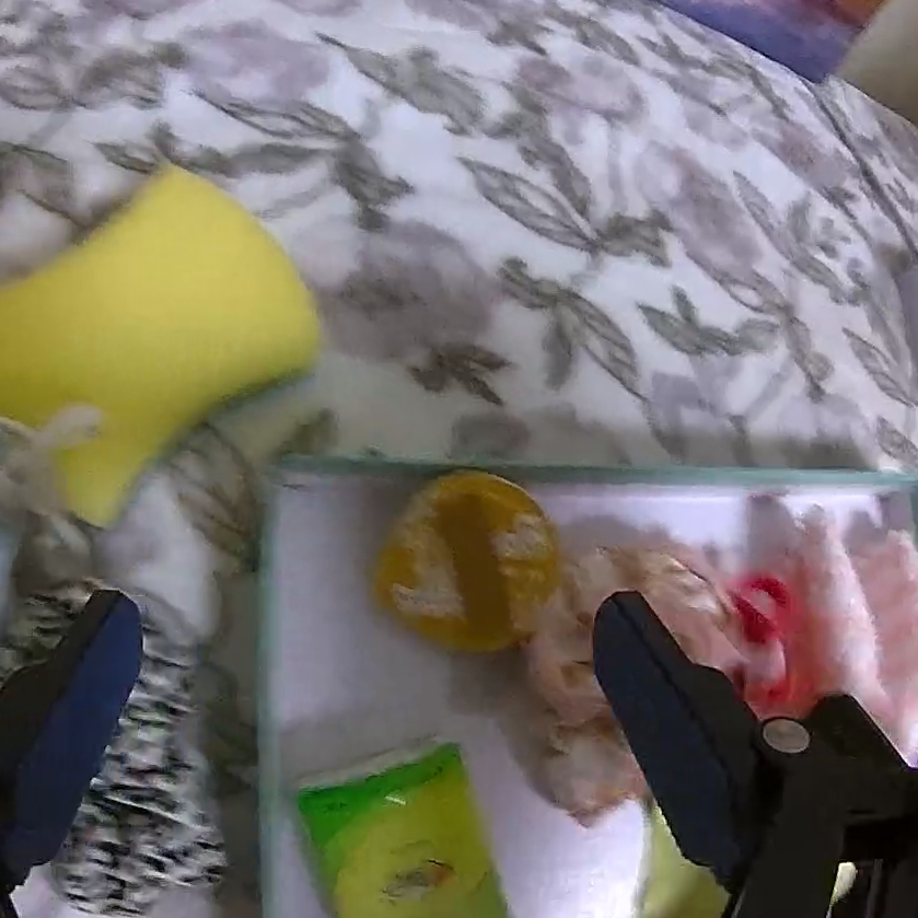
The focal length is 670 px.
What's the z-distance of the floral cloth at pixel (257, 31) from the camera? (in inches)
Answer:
approx. 10.1 inches
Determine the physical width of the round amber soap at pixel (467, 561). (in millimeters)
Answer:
approx. 50 millimeters
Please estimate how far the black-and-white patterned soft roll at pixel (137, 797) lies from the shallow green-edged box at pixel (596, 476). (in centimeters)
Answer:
approx. 16.0 centimeters
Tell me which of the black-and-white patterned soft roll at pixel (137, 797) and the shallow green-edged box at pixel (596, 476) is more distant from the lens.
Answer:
the shallow green-edged box
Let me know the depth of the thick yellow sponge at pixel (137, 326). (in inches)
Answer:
approx. 6.9 inches
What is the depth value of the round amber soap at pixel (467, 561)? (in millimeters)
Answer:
approx. 179 millimeters
